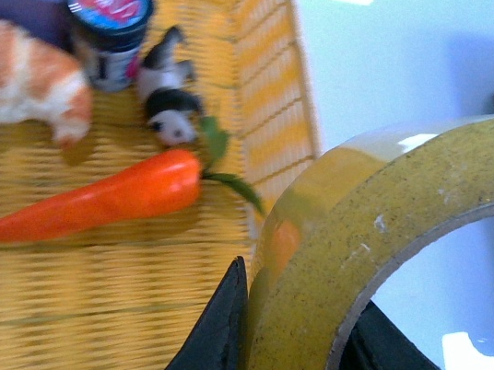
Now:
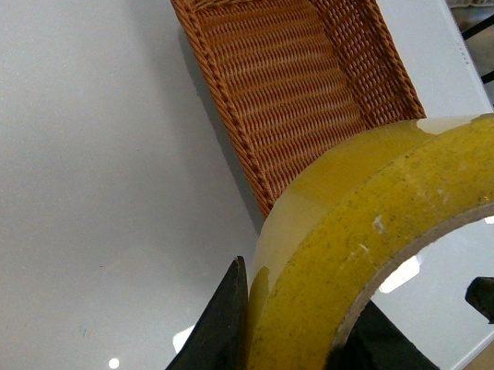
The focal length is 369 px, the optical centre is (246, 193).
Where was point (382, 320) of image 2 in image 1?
on the gripper
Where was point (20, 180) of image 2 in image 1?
hidden
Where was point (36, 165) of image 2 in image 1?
hidden
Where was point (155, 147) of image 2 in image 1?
hidden
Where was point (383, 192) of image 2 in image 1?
moved
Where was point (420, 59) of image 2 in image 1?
out of view
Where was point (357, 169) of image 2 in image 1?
moved
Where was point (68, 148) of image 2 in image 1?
hidden
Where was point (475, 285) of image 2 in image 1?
out of view
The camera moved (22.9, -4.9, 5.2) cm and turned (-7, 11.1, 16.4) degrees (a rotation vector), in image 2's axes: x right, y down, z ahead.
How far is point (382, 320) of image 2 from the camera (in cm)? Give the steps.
Same point in image 1: it moves with the camera, so can't triangulate
Depth ≈ 7.3 cm
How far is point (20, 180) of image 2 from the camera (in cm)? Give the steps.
Same point in image 1: hidden, so can't triangulate
Depth ≈ 30.6 cm
